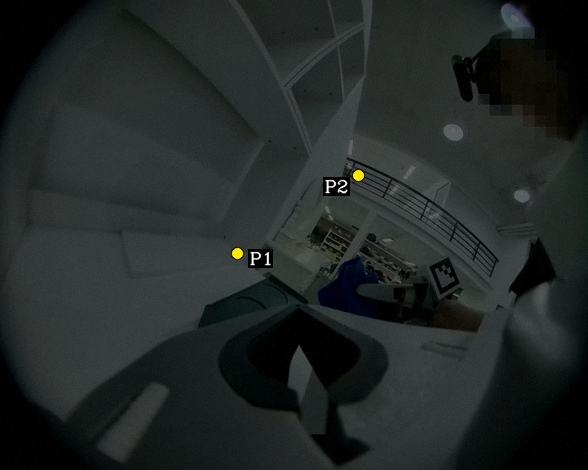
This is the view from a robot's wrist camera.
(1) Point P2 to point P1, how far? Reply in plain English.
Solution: The direct distance between point P2 and point P1 works out to 435 centimeters.
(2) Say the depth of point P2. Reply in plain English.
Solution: Along the camera's viewing axis, point P2 is 380 centimeters out.
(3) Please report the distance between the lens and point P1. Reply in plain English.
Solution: From the lens, point P1 is about 57 centimeters away.
